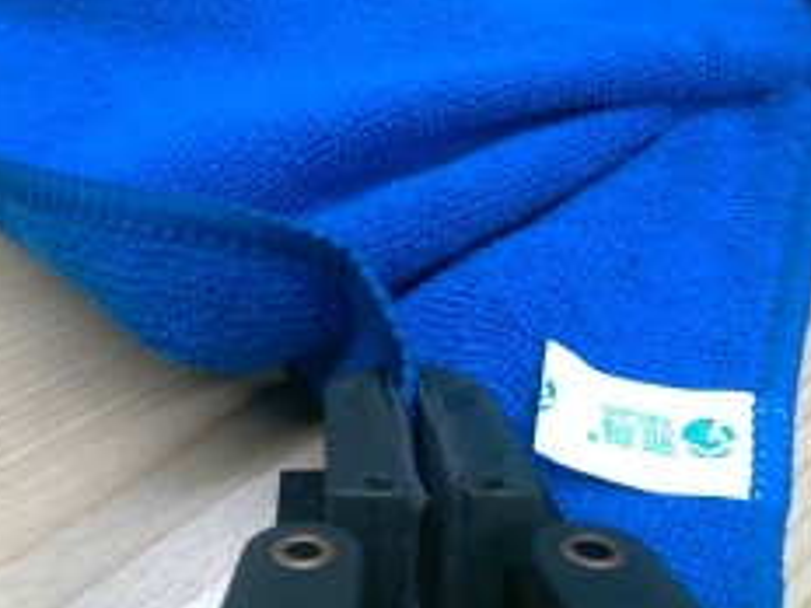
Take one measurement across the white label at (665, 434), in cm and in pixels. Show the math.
Real size ≈ 3.1 cm
Edge pixels: (539, 401), (752, 457)
Apparent size = √((752 - 539)² + (457 - 401)²) = 220 px
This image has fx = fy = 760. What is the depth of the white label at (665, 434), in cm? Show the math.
Distance from the camera = focal length · real size / apparent size = 760 · 3.1 / 220 = 10.7 cm
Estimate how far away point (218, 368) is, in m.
0.106
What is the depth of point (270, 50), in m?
0.163
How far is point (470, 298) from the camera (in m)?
0.121
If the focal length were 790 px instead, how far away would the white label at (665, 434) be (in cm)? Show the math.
Distance from the camera = focal length · real size / apparent size = 790 · 3.1 / 220 = 11.1 cm
